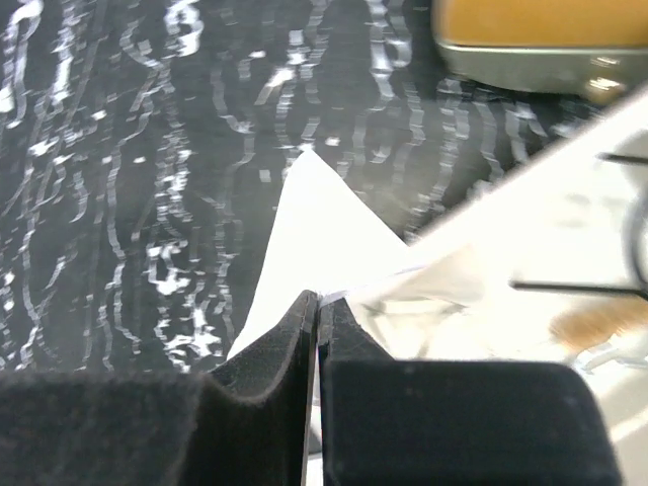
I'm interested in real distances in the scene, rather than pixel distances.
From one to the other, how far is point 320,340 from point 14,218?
1.215ft

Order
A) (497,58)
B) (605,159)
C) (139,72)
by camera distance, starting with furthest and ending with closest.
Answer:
(139,72)
(605,159)
(497,58)

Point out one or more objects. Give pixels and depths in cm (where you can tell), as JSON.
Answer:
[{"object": "white bin", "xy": [560, 203], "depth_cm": 32.9}, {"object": "white triangle", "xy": [317, 228]}]

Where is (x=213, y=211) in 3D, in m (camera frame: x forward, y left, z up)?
(0.354, 0.088, 0.025)

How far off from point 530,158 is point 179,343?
1.031 ft

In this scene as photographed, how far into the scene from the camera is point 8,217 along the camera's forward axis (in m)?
0.37

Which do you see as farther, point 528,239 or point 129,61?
point 129,61

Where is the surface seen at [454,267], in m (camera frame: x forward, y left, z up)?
(0.334, -0.101, -0.019)

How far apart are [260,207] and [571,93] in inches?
9.59

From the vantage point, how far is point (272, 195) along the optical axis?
350 millimetres

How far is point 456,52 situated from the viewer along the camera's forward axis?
0.823 feet

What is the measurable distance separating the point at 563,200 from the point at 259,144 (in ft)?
0.79

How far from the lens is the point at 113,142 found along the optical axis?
1.177 feet

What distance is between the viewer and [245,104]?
0.35m

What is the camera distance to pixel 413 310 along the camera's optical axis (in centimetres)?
33.9

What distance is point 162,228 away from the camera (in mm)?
358

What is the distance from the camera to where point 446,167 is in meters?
0.34

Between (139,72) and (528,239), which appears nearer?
(528,239)
